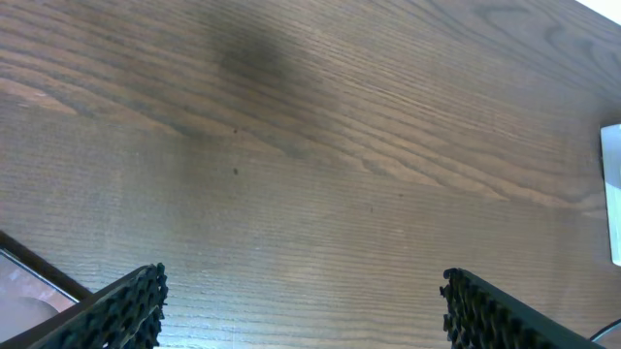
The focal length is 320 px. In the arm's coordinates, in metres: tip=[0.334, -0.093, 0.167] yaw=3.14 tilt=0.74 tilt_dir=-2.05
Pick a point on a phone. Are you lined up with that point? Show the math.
Phone: at (40, 292)
Going straight down, the gripper lands at: (227, 253)
Offset right in the picture ≈ -0.119 m
Offset up in the picture ≈ -0.024 m
Picture right, in the arm's axes = (cos(yaw), sin(yaw)) = (cos(3.14), sin(3.14)) = (-1.000, 0.002)
Picture up, in the arm's axes = (-sin(yaw), cos(yaw)) = (-0.002, -1.000)
Move = offset right × picture right + offset up × picture up = -0.119 × (-1.000, 0.002) + (-0.024) × (-0.002, -1.000) = (0.119, 0.024) m
Target = tip + move = (0.334, -0.093) + (0.119, 0.024) = (0.453, -0.069) m
Length of the move = √(0.119² + 0.024²) = 0.121 m
Lined up (within 0.02 m)? 0.121 ≥ 0.02, so no
